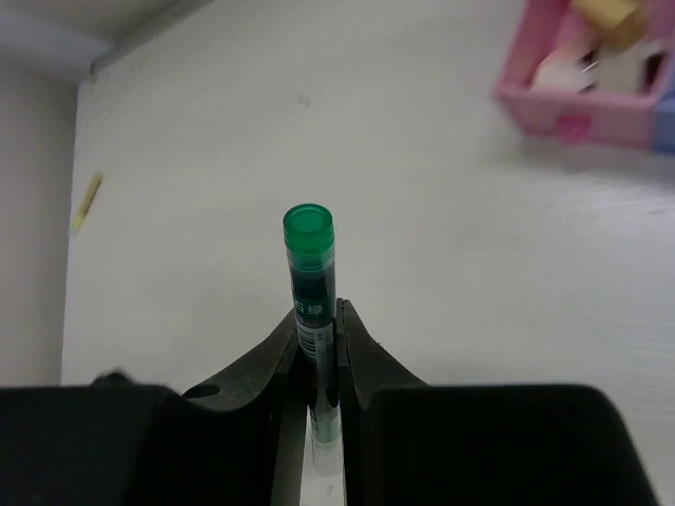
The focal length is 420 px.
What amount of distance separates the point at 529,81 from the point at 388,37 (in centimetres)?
14.6

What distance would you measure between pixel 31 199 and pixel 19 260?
10.5 cm

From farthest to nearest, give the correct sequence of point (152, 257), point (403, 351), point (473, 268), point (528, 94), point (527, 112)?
point (152, 257) > point (403, 351) > point (473, 268) > point (527, 112) > point (528, 94)

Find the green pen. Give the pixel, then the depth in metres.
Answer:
(309, 254), 0.081 metres

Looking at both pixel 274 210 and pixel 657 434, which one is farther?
pixel 274 210

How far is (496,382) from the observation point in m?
0.278

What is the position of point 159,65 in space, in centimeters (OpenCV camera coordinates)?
(-24.1, -25.5, 55.4)

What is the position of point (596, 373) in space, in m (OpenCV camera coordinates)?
(0.153, 0.070, 0.245)

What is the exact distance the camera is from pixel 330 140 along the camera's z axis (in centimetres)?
37.4

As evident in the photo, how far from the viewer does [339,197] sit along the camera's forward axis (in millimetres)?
364

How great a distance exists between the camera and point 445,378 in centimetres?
29.8

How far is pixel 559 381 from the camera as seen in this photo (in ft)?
0.840

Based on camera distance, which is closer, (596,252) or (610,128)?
(610,128)

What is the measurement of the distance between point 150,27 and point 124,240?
30.1 cm

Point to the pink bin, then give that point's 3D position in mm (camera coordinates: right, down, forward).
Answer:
[564, 108], at (114, -75, 210)

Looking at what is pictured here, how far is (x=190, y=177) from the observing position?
0.494 m

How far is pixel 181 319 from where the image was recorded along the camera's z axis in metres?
0.483

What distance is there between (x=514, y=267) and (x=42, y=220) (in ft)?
2.498

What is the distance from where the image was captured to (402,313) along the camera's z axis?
1.054ft
